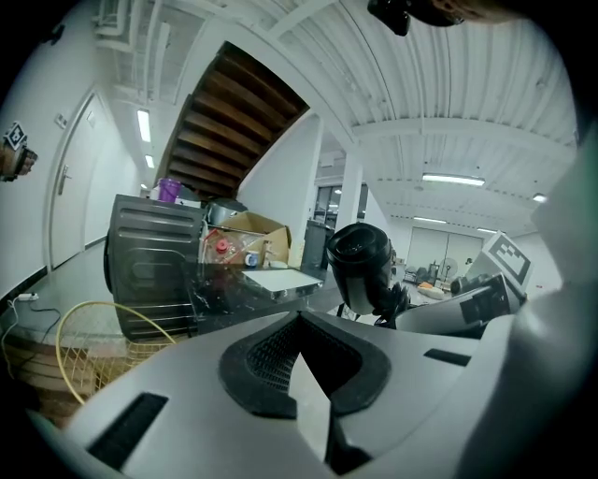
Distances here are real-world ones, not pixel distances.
The vector from the point at [310, 226] to the point at [224, 147] has a length of 1.8 m.
The vector from the point at [322, 189] to the point at [326, 198] has a length of 0.4 m.
The vector from the point at [336, 157] to the point at [192, 132] has a length of 3.0 m.
The image puts the point at [192, 132] at a depth of 1.3 m.
